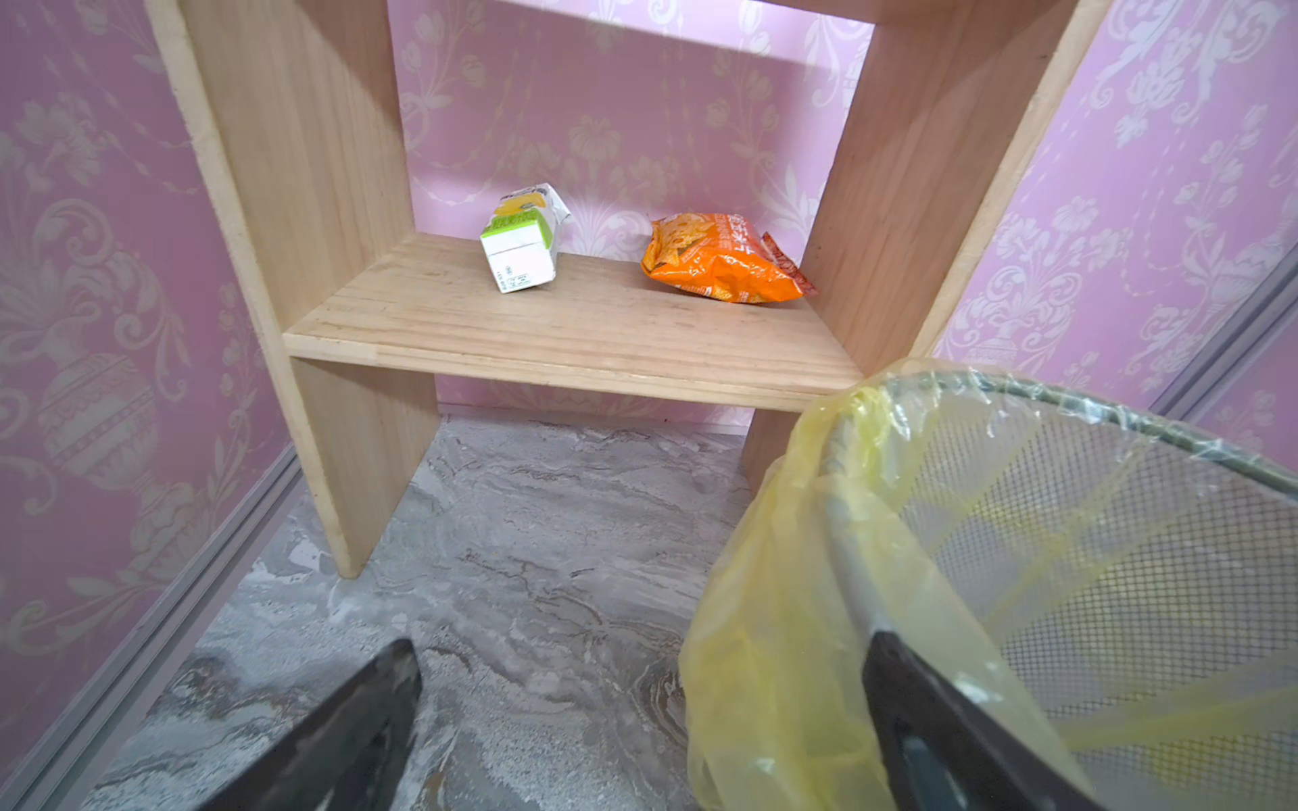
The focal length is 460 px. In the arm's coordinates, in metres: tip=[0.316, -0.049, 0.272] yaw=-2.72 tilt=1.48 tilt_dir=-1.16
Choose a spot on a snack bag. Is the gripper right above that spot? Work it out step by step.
Snack bag: at (710, 257)
Going straight down, the gripper lands: below the picture
Gap right in the picture ≈ 0.054 m
Gap up in the picture ≈ 0.311 m
Picture right, in the arm's axes = (cos(yaw), sin(yaw)) = (cos(-2.72), sin(-2.72)) = (-0.912, -0.409)
Picture up, in the arm's axes = (-sin(yaw), cos(yaw)) = (0.409, -0.912)
Move = gap right * picture right + gap up * picture up = 0.054 * (-0.912, -0.409) + 0.311 * (0.409, -0.912) = (0.078, -0.306) m
Goal = tip + move = (0.316, -0.049) + (0.078, -0.306) = (0.394, -0.355) m
Distance to move = sqrt(0.078^2 + (-0.306)^2) = 0.316 m
Lined up (within 0.02 m)? 0.316 >= 0.02, so no
